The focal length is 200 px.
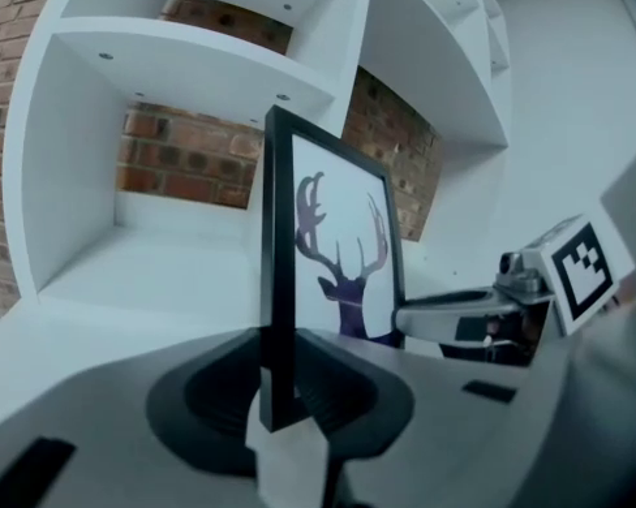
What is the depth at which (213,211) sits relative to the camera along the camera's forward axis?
0.34 meters

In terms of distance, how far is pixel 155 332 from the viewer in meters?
0.14

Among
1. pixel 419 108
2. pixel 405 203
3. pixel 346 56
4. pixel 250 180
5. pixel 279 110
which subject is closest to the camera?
pixel 279 110

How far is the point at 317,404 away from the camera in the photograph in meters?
0.09

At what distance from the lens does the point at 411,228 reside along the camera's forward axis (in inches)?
34.41

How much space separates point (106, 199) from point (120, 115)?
0.14 meters

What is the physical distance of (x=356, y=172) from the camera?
154mm

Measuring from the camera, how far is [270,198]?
0.362 feet

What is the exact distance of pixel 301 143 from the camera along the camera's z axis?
0.403 ft

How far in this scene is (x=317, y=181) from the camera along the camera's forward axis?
0.13 meters

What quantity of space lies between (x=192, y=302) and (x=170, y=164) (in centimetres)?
32.8

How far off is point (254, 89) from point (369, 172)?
144 mm

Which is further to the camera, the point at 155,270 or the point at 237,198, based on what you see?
the point at 237,198

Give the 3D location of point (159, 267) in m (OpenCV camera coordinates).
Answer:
(-0.203, 0.023, 0.205)

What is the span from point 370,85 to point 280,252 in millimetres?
666

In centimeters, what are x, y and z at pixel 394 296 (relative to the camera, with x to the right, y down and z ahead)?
(6.7, 3.7, 17.3)

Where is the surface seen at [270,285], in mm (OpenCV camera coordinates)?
(-26, 18, 107)

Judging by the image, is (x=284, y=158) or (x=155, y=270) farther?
(x=155, y=270)

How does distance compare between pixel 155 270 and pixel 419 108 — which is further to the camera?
pixel 419 108

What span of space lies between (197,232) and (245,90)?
27.6 centimetres

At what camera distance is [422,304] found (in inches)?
6.70

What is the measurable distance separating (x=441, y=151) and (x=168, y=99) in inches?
41.01

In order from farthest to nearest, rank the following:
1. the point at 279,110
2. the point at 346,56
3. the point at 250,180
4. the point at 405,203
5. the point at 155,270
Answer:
the point at 405,203
the point at 250,180
the point at 155,270
the point at 346,56
the point at 279,110
